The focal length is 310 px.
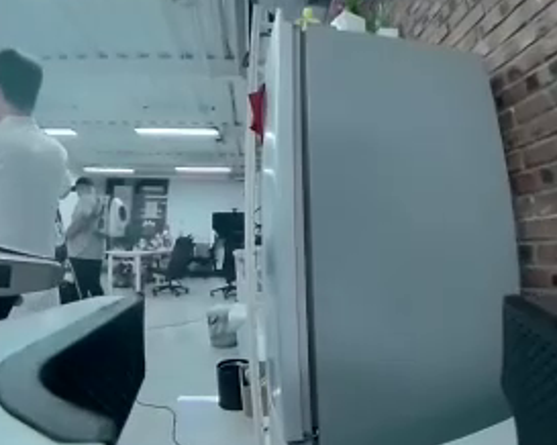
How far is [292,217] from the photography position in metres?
0.56

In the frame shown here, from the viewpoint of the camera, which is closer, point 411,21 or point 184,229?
point 411,21

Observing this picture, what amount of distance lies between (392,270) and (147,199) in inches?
188.91

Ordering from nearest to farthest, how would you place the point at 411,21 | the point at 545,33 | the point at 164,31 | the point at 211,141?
1. the point at 545,33
2. the point at 411,21
3. the point at 164,31
4. the point at 211,141

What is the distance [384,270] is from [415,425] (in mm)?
344

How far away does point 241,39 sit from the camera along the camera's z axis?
2454 mm

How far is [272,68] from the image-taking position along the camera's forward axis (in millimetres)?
658

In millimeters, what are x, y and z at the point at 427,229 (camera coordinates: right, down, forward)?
(300, 23, 590)

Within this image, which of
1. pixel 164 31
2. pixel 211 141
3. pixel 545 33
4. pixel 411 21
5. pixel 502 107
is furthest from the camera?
pixel 211 141

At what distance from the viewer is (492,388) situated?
604 mm

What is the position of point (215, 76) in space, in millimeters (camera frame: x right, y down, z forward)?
(-770, -1661, 3302)

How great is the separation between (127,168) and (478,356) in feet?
16.80

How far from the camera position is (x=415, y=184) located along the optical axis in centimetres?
59.0

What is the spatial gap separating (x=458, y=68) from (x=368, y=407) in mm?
788

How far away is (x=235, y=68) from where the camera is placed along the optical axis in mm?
3275

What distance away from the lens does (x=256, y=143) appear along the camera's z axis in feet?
3.80

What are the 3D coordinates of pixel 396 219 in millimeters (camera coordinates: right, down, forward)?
(230, -1, 582)

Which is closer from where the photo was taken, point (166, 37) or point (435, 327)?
point (435, 327)

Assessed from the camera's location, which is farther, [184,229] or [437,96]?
[184,229]

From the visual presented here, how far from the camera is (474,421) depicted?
1.955 ft

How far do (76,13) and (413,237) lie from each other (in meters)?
3.51

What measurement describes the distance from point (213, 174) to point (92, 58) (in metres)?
2.47

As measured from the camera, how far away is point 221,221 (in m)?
4.85
